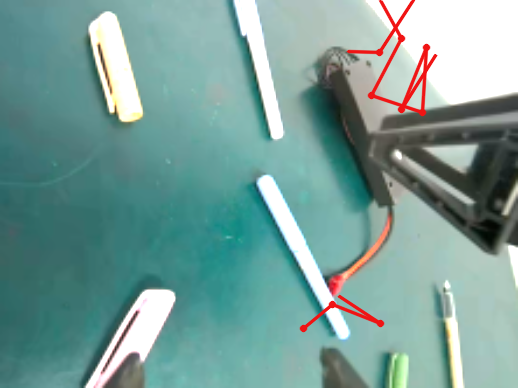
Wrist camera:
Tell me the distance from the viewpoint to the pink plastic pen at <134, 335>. 148 mm
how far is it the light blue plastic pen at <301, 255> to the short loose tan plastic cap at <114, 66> 173 mm
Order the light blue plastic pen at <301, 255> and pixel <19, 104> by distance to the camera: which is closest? Pixel <19, 104>
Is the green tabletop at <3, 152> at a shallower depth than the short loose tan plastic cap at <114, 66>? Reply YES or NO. YES
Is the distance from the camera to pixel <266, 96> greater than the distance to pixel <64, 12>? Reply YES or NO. YES
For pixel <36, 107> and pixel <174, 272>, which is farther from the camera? Pixel <174, 272>
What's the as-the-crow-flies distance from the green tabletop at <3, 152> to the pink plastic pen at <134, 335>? 99 mm
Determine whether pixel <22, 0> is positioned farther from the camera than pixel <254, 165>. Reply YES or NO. NO
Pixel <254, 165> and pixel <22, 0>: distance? 166 mm
